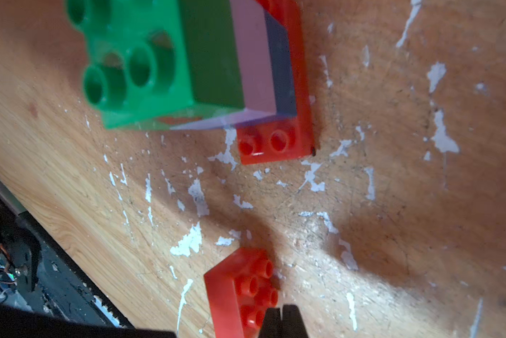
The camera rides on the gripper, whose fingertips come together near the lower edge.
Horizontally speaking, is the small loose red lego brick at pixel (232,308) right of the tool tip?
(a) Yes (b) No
b
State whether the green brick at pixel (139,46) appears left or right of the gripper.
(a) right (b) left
b
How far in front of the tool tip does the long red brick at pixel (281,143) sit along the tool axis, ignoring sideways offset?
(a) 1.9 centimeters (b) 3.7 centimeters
b
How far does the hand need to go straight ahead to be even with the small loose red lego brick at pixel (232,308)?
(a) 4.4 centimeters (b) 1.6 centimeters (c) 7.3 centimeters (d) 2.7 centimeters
b
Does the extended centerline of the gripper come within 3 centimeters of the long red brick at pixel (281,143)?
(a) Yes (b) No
b
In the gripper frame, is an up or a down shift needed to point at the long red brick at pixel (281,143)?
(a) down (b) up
b
